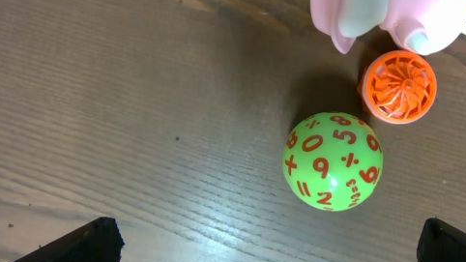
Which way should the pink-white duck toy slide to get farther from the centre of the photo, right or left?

right

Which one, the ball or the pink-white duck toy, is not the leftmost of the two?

the pink-white duck toy

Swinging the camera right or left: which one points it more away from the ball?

left

